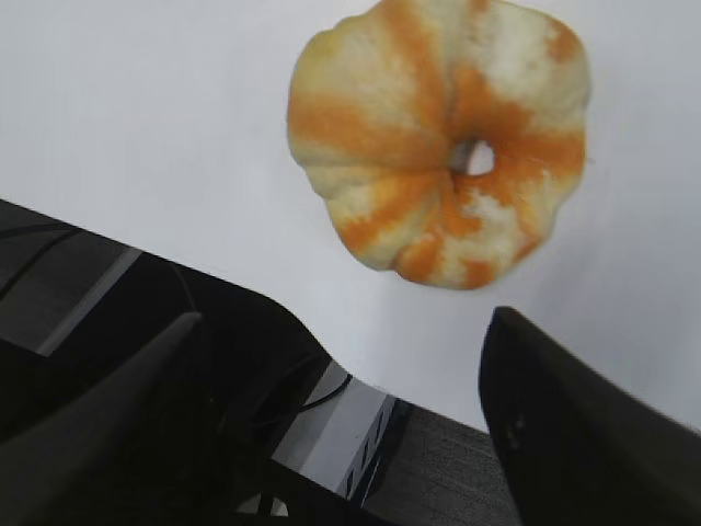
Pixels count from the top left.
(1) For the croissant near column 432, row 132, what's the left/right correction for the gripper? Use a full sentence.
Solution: Taken left-right from the claw, the croissant near column 432, row 132 is located 26 mm to the right.
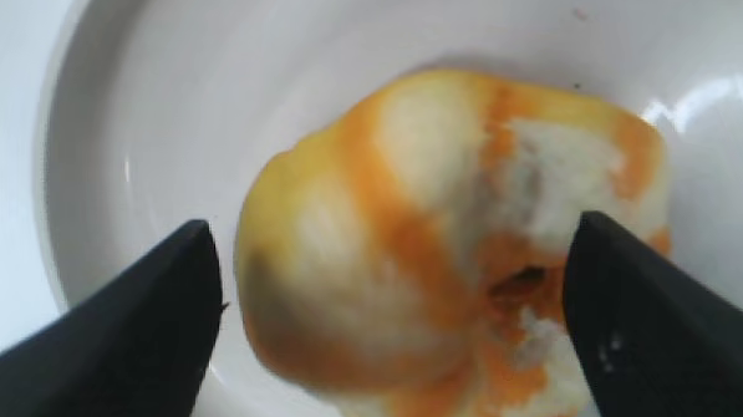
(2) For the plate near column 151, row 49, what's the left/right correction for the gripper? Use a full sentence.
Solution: Taken left-right from the claw, the plate near column 151, row 49 is located 59 mm to the left.
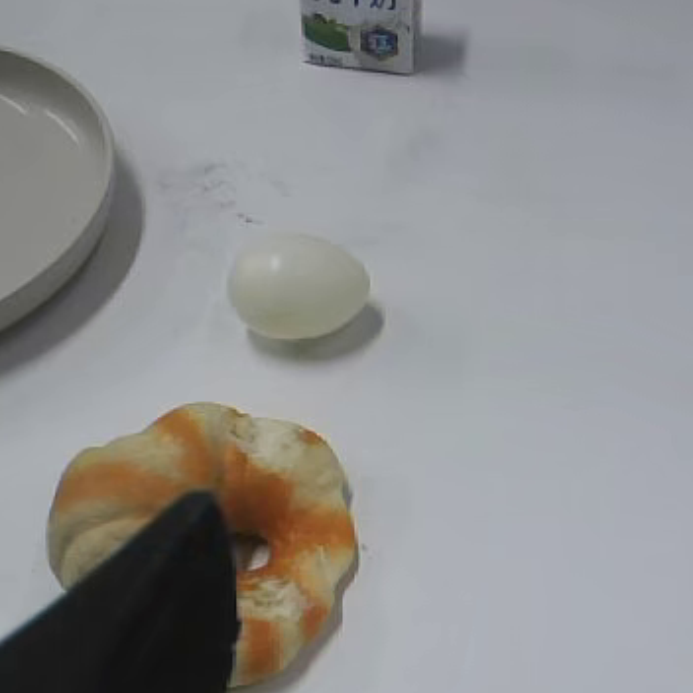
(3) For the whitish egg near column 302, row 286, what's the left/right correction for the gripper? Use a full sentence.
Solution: Taken left-right from the claw, the whitish egg near column 302, row 286 is located 69 mm to the left.
